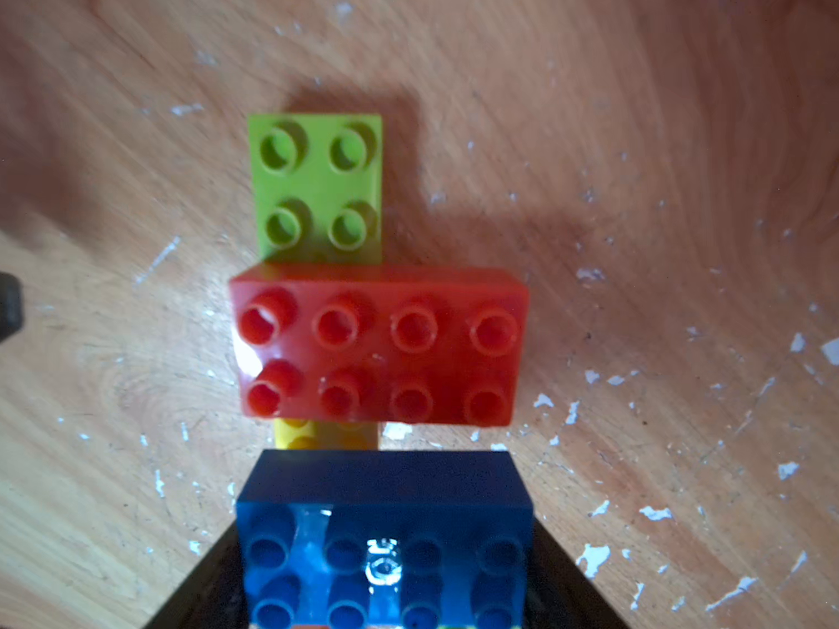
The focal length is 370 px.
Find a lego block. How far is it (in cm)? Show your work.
Pixel: (381, 537)
Endpoints: (240, 542), (530, 545)
Span in the image = sqrt((530 - 240)^2 + (545 - 542)^2) = 290 px
True span: about 6.1 cm
Distance from the camera = focal length * true span / span in the image = 370 * 6.1 / 290 = 7.8 cm
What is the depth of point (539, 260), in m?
0.113
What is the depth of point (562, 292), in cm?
11.6
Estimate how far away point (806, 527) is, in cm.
13.8
